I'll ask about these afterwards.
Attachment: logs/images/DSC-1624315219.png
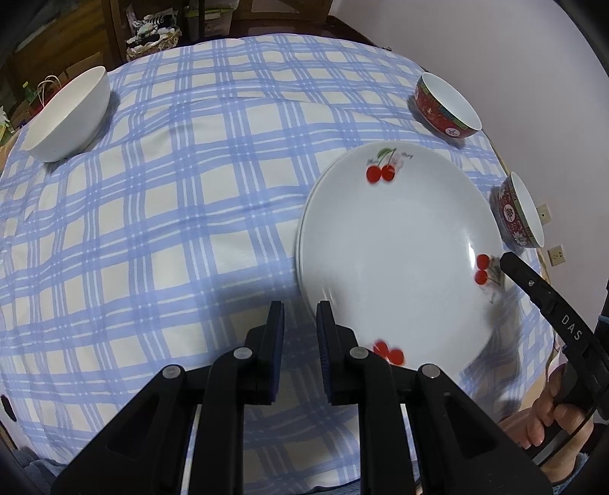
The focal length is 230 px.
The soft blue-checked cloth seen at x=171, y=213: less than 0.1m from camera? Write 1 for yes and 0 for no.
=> 0
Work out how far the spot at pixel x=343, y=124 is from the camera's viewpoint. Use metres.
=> Around 0.199m.
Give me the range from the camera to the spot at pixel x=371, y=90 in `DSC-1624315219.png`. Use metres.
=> Around 0.254m.
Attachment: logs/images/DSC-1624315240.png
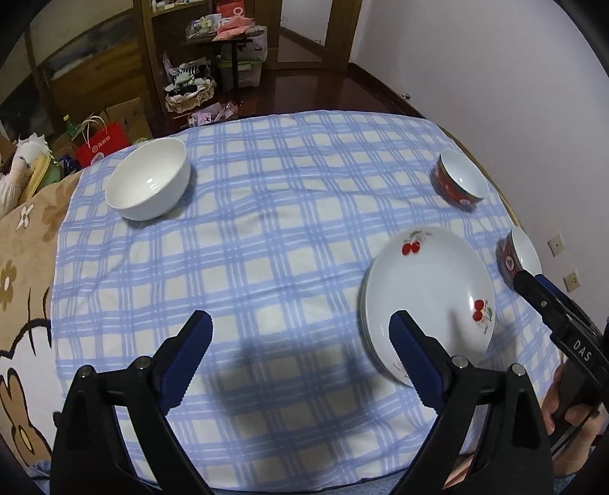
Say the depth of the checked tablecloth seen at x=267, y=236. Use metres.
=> Around 0.272m.
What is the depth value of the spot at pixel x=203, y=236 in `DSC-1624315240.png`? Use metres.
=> Around 0.264m.
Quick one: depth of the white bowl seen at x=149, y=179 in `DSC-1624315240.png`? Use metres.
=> Around 0.297m.
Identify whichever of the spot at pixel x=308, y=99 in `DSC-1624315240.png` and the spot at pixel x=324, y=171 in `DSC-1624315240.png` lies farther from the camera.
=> The spot at pixel x=308, y=99 in `DSC-1624315240.png`.
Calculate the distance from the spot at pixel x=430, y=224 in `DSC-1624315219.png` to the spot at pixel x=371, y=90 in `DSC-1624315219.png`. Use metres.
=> Around 0.206m.
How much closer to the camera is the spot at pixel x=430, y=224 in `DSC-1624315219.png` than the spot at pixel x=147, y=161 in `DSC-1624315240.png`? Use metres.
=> 0.105m.
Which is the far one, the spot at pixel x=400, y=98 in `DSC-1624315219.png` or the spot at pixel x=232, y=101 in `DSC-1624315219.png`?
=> The spot at pixel x=400, y=98 in `DSC-1624315219.png`.
